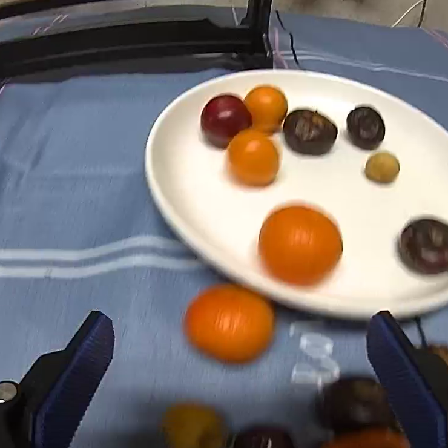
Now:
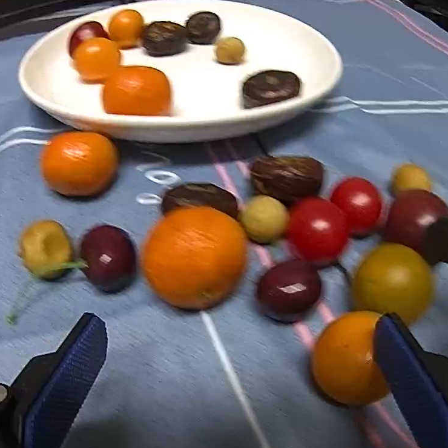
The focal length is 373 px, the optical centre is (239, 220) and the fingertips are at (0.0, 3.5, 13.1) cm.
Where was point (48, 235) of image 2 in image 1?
[204, 430]
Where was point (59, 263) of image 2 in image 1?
out of view
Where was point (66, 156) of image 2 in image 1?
[219, 328]
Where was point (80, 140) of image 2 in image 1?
[235, 309]
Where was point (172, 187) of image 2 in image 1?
[331, 375]
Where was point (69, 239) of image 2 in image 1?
[223, 432]
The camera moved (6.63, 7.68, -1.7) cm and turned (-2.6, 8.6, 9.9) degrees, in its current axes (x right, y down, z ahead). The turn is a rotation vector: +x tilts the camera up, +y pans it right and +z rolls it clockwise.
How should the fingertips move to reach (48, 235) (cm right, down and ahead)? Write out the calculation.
In image 1: (204, 430)
Lens distortion: too large to triangulate
Estimated depth ≈ 15.3 cm
Right of the camera ≈ -8.6 cm
Down from the camera ≈ 0.7 cm
From the fingertips = (right, down, depth) − fingertips = (-8.6, 0.7, 15.3) − (0.0, 3.5, 13.1) = (-8.6, -2.8, 2.2) cm
Would closing now pinch that exact spot? no
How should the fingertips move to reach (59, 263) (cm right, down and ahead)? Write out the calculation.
In image 1: out of view, so can't triangulate
Estimated depth ≈ 15.4 cm
Right of the camera ≈ -8.1 cm
Down from the camera ≈ 2.0 cm
From the fingertips = (right, down, depth) − fingertips = (-8.1, 2.0, 15.4) − (0.0, 3.5, 13.1) = (-8.1, -1.5, 2.3) cm
Would closing now pinch that exact spot? no
